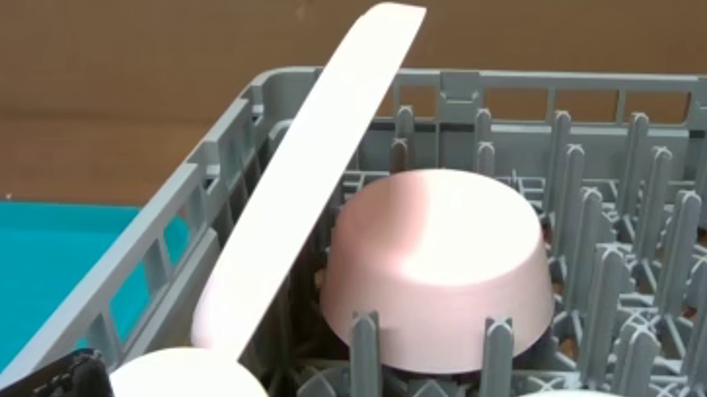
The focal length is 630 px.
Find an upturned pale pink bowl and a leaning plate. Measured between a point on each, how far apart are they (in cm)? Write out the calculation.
Upturned pale pink bowl: at (437, 273), depth ≈ 26.6 cm
Leaning plate: at (312, 166), depth ≈ 22.8 cm
Offset in the image plane ≈ 6.5 cm
Depth offset = 26.6 - 22.8 = 3.8 cm
Straight-line distance = sqrt(offset in the image plane^2 + depth offset^2) = sqrt(6.5^2 + 3.8^2) = 7.5 cm
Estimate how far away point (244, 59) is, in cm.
61.6
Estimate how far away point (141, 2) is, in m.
0.599
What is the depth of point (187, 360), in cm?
19.3
